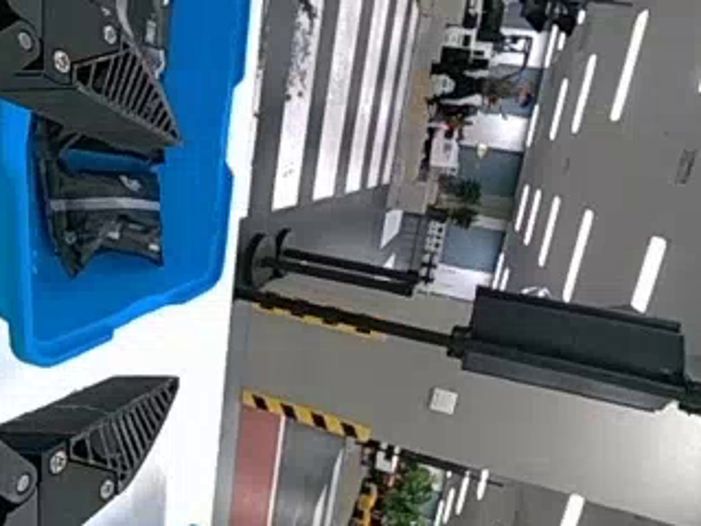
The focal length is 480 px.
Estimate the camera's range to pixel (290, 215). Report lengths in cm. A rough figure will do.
Around 308cm.

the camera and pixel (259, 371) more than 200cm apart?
Yes.

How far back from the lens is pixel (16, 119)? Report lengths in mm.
Pixel (16, 119) sits about 252mm away.

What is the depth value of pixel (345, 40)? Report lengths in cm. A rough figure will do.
Somewhere near 335cm.

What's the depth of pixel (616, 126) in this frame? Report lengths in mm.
The depth is 5879mm.

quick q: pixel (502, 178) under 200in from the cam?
No.

